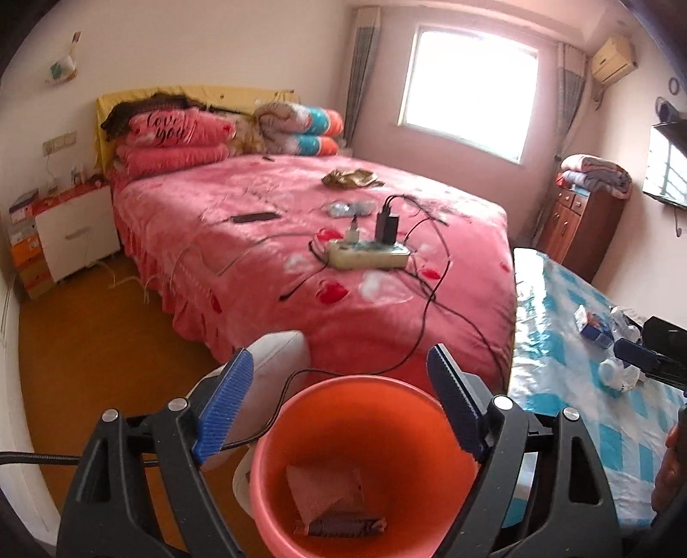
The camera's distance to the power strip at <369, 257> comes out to 51.9cm.
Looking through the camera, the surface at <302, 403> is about 23.3cm away.
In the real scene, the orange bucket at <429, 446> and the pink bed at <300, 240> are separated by 48.9cm, point to point.
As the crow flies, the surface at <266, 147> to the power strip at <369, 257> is 161.1cm.
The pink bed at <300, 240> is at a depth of 59.6cm.
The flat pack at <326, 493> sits 27.5cm from the camera.
